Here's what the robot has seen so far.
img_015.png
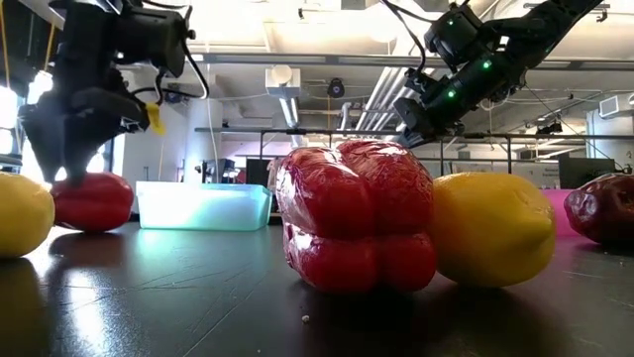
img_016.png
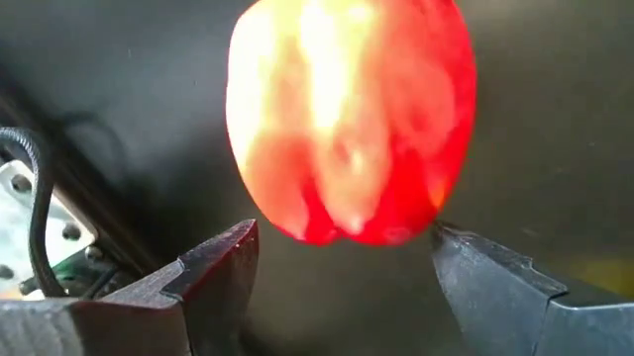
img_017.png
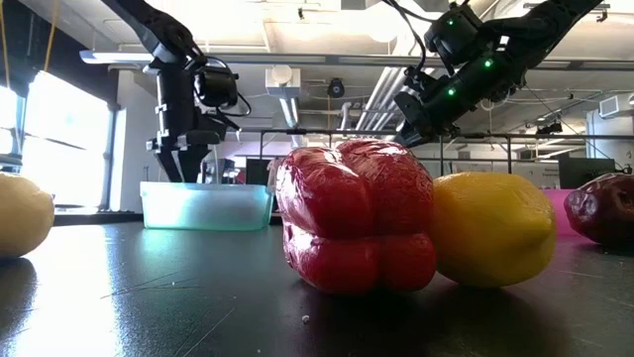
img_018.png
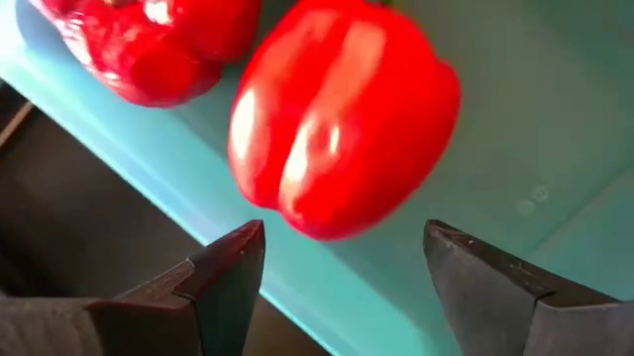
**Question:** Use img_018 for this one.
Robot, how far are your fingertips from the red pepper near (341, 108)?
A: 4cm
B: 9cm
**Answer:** A

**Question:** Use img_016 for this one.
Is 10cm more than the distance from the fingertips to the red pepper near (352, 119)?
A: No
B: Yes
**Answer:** B

